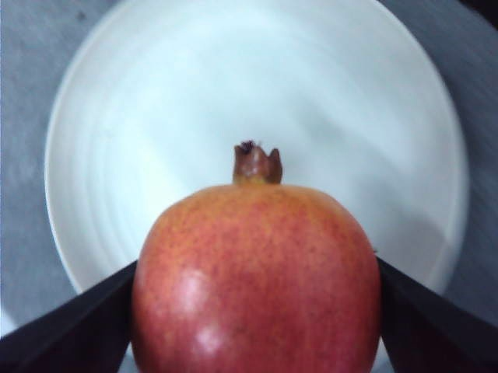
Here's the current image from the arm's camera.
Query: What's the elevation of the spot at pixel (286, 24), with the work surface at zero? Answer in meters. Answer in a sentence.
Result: It's 0.000 m up.
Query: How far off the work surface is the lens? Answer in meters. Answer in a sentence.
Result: The camera is at 0.190 m.
